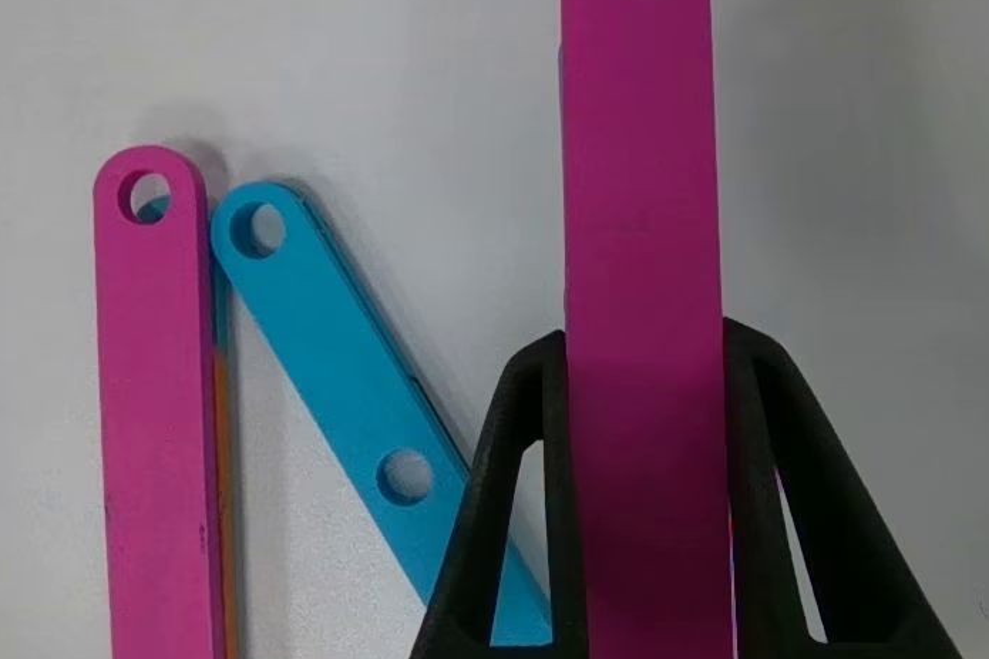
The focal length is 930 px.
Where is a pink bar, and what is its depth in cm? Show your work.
Location: (636, 63)
Edges: (566, 353), (721, 348)
Size in pixels = sqrt((721 - 566)^2 + (353 - 348)^2) = 155 px
Actual size ≈ 2.0 cm
Depth = focal length * actual size / size in pixels = 930 * 2.0 / 155 = 12.0 cm
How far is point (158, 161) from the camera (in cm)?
15.9
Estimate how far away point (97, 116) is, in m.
0.174
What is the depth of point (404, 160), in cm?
16.8
